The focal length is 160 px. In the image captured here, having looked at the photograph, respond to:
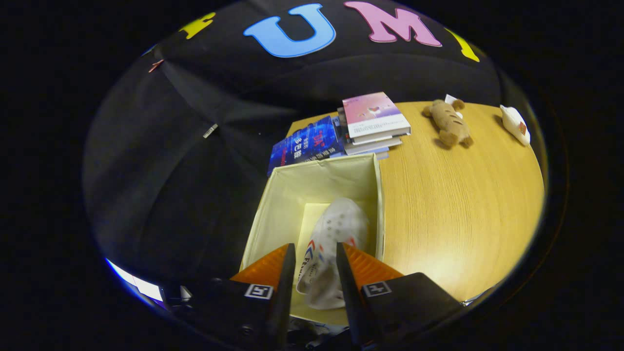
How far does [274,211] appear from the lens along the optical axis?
11.47 inches

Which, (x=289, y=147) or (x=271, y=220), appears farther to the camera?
(x=289, y=147)

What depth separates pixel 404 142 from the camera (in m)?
0.42

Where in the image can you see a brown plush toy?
[449,125]

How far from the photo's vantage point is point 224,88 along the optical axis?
1.899 ft

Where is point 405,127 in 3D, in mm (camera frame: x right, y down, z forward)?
(219, -150, 325)

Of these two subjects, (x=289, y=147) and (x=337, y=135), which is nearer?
(x=337, y=135)

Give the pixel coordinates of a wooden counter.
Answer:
[453, 204]

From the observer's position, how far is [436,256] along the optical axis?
219 millimetres

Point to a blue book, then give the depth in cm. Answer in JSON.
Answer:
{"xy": [304, 144], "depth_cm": 50.2}

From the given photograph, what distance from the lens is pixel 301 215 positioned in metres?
0.40

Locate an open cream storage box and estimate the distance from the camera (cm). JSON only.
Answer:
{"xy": [273, 204], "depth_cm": 28.8}

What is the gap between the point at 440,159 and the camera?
0.33 m

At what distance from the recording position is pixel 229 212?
2.613 ft

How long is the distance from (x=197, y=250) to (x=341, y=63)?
3.854 ft

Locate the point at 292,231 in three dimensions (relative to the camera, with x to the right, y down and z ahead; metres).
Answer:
(-0.054, 0.130, 0.349)

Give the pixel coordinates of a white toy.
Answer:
(516, 125)

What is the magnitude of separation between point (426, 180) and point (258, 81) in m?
0.78

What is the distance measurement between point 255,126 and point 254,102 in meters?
0.17

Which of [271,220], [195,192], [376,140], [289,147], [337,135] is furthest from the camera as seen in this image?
[195,192]

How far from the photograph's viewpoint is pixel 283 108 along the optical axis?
0.71m

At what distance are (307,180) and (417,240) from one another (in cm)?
27.5
